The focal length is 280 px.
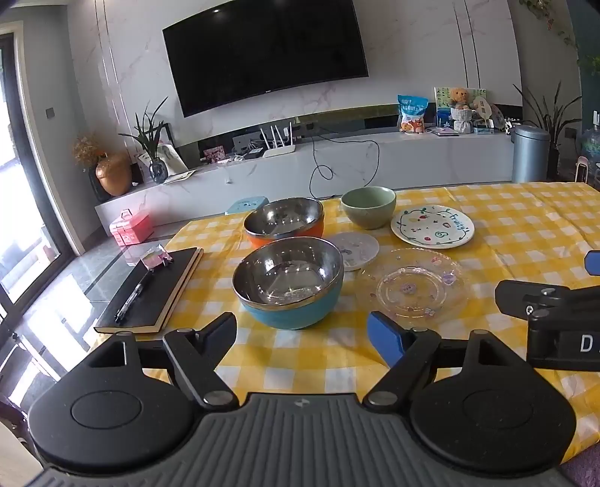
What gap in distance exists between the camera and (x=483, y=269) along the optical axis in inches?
12.56

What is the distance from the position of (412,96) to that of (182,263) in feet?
5.293

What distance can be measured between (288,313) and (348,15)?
1.613 metres

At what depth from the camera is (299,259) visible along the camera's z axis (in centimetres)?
33.9

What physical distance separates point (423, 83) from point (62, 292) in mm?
2731

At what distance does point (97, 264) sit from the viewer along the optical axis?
156.8cm

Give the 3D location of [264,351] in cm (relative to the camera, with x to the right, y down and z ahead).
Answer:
(-3.9, 11.0, 28.8)

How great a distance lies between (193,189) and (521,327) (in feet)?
5.737

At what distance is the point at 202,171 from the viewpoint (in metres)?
1.625

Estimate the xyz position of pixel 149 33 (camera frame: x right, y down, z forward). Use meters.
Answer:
(-1.027, -1.476, 1.255)

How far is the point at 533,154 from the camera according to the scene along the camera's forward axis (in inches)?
42.01

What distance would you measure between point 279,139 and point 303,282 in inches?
58.05

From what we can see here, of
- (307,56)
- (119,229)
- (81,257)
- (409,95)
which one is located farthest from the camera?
(81,257)

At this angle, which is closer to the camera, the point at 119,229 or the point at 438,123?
the point at 438,123

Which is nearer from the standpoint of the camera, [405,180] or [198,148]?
[405,180]

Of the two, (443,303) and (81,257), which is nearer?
(443,303)

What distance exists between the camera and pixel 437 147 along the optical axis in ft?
4.423

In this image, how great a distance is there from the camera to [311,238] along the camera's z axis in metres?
0.338

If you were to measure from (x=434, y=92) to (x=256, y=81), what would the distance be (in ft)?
3.506

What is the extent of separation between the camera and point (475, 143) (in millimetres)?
1293

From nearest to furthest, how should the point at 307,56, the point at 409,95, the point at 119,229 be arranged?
the point at 307,56 < the point at 409,95 < the point at 119,229

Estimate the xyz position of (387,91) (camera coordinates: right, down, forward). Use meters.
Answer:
(0.513, -0.949, 1.418)

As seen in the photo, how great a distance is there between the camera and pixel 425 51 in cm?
123.0
